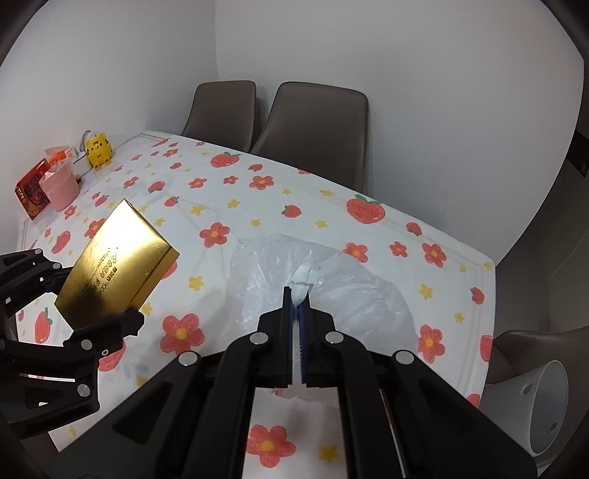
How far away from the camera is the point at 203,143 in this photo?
0.627 meters

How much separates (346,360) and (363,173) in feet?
2.712

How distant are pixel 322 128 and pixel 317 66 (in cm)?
28.4

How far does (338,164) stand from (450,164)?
1.513ft

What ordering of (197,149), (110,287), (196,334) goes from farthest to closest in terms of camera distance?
(197,149)
(196,334)
(110,287)

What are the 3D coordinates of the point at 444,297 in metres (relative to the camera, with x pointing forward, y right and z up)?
(0.288, 0.235, -0.095)

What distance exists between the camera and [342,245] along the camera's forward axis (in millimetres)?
359

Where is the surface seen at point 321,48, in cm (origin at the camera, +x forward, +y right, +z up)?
(66.7, 11.1, 74.9)

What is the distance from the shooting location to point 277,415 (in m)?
0.190

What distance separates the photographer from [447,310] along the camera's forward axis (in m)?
0.273

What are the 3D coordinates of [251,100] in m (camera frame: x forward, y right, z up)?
(0.858, -0.185, 0.601)

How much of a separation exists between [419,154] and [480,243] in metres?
0.521

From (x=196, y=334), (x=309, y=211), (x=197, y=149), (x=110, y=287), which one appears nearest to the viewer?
(x=110, y=287)

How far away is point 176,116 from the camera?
94.1 cm

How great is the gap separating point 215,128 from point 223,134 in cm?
6.1

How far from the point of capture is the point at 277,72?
84.0 cm

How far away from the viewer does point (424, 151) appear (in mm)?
738

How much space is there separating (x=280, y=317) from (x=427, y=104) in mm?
874

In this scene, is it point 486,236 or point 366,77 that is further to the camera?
point 486,236

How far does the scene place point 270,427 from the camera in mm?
179

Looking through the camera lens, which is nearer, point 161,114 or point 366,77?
point 366,77

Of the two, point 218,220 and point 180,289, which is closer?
point 180,289

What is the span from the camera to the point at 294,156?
88.2cm
